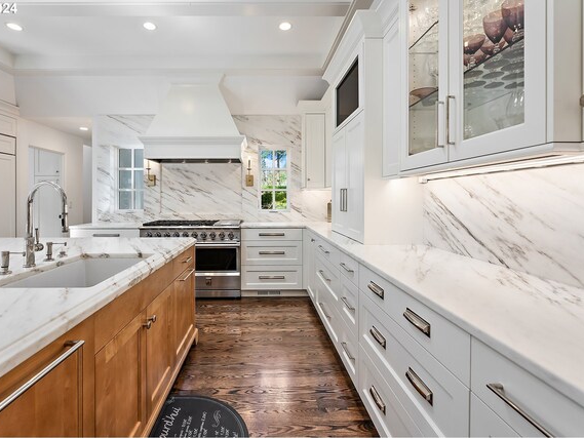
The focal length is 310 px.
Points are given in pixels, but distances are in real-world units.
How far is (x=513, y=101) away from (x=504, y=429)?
0.93 meters

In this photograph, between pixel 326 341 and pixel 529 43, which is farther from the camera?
pixel 326 341

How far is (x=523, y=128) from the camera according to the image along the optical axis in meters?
0.92

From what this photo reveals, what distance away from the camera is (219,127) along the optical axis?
3920mm

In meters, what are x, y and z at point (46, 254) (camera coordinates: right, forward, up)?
(-1.24, 1.61, -0.18)

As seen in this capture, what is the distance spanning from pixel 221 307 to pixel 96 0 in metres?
3.08

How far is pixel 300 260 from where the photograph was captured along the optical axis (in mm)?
3959

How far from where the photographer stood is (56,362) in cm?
79

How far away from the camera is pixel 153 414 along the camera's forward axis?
1.52 m

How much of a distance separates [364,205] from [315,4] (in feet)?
5.84

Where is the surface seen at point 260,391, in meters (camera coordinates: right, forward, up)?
(-0.20, 1.96, -1.08)

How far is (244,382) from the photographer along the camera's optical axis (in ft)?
6.76

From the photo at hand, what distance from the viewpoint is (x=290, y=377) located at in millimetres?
2104

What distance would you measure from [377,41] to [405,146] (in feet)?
3.01

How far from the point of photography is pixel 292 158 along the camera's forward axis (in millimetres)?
4669

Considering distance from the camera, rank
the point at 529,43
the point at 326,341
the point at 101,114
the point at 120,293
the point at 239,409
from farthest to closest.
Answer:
the point at 101,114 > the point at 326,341 > the point at 239,409 > the point at 120,293 > the point at 529,43

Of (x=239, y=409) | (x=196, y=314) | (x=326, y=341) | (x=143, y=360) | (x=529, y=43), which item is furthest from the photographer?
(x=196, y=314)

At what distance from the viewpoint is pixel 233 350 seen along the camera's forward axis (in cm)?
250

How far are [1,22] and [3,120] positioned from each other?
5.36 feet

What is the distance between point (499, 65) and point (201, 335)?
109 inches

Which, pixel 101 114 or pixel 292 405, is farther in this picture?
pixel 101 114

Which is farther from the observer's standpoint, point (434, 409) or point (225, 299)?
point (225, 299)

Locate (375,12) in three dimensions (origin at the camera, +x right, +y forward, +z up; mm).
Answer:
(570, 2119, 1412)
